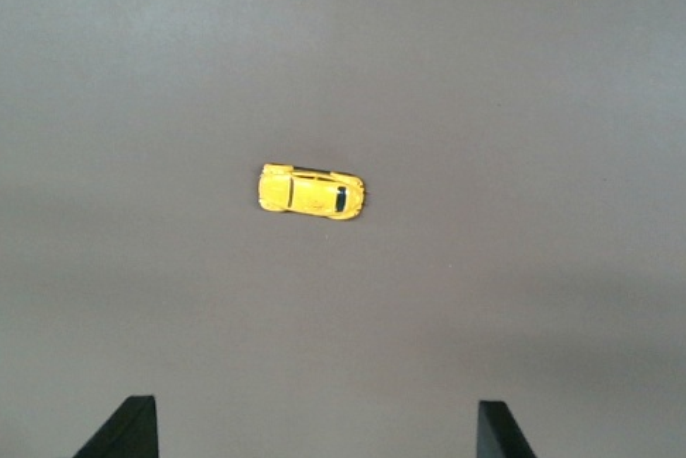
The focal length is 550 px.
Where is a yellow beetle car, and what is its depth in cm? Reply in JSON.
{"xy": [311, 192], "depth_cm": 53.8}
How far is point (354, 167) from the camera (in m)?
0.563
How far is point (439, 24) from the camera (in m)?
0.531
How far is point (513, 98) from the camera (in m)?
0.537
